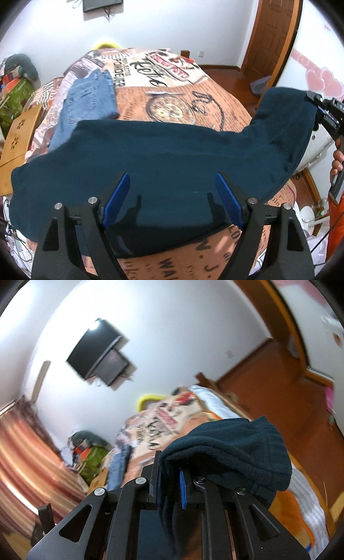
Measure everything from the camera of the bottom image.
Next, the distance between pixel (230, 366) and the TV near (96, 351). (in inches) 68.3 inches.
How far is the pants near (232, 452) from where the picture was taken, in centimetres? 9.1 centimetres.
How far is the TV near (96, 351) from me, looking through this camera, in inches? 48.6 inches.
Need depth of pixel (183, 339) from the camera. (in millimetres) 1347 millimetres.
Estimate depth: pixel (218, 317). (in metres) 1.194 metres.
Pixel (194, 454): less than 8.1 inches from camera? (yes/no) Yes.
